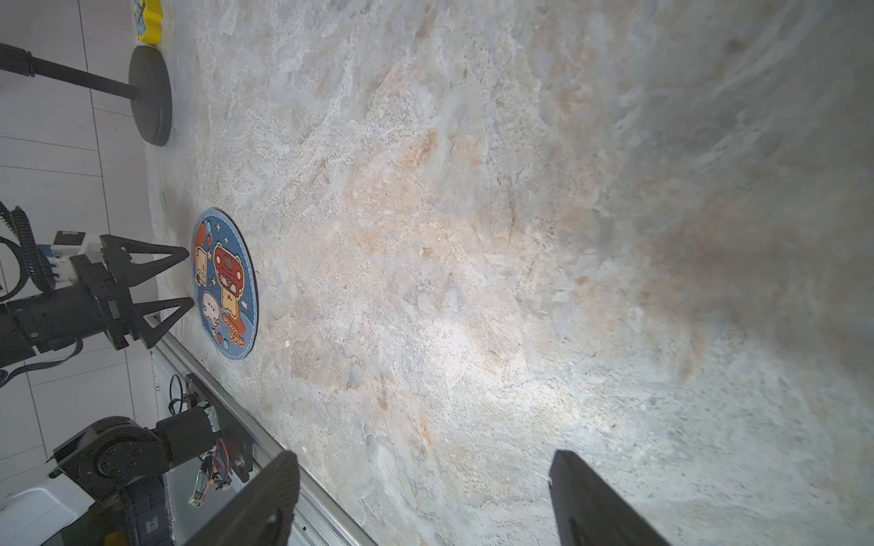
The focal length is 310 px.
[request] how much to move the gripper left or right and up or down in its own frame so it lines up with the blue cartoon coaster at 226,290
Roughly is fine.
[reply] left: 10 inches; down: 4 inches
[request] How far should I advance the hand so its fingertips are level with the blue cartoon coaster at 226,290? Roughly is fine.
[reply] 11 inches
